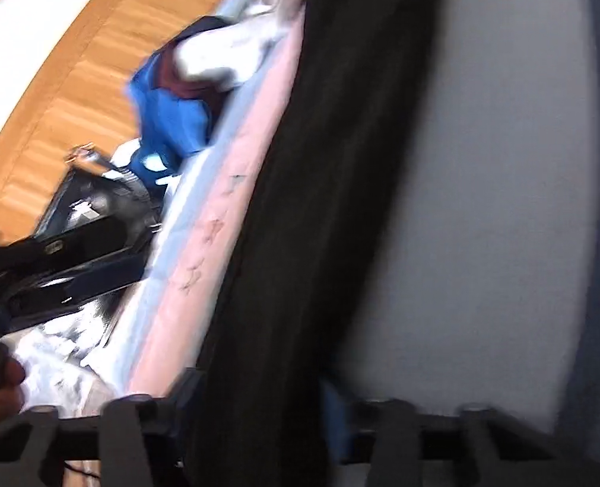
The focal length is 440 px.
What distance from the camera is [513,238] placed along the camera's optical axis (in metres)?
0.112

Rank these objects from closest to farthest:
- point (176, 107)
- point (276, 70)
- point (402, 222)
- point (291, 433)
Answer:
point (291, 433), point (402, 222), point (276, 70), point (176, 107)

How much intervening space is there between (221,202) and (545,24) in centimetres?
28.6

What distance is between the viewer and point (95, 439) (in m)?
0.074

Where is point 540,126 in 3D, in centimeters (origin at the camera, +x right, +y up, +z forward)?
(7.3, 3.6, 11.7)

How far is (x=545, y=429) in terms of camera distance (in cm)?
8.1

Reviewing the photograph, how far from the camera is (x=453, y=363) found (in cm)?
11.2

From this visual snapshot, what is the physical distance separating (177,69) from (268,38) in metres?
0.150

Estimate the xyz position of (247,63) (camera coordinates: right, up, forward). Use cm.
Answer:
(-6.2, 22.5, 51.7)

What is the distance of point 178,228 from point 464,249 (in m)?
0.387

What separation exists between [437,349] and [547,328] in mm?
35

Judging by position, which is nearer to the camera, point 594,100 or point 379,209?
point 594,100

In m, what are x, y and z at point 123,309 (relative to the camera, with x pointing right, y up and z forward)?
(-0.234, -0.087, 0.553)

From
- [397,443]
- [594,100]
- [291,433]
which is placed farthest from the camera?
[291,433]

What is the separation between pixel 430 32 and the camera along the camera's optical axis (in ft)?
0.638

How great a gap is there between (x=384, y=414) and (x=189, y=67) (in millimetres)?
564

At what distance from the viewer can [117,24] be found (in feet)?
4.954

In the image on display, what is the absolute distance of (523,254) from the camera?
0.349ft

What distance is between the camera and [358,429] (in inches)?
3.24

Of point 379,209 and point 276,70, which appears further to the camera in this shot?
point 276,70

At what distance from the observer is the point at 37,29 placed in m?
1.446

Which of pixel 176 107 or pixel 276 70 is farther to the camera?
pixel 176 107

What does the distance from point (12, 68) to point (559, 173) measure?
1879 millimetres
